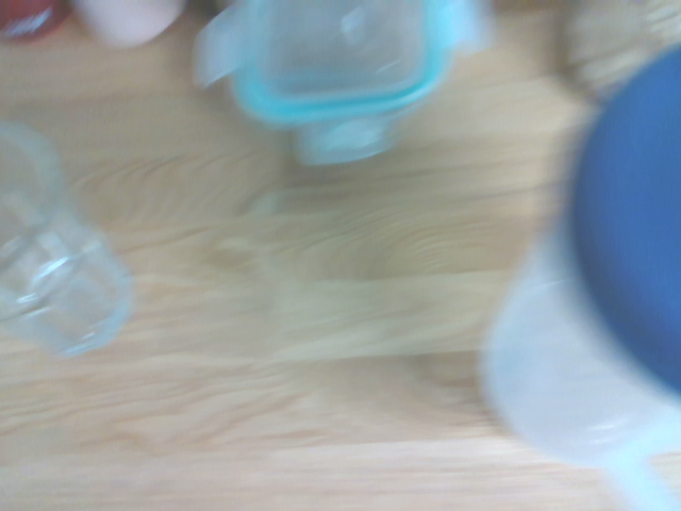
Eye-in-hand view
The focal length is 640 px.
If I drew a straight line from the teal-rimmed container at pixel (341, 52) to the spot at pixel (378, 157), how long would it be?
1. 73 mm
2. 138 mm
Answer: 1
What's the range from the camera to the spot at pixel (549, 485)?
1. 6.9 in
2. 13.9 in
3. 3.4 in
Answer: 2
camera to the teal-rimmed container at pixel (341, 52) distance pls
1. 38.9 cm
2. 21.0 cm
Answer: 1
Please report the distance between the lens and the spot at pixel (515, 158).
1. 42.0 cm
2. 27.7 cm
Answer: 1
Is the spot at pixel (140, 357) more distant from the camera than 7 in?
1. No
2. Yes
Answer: 2
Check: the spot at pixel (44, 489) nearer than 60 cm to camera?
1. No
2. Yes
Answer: 2
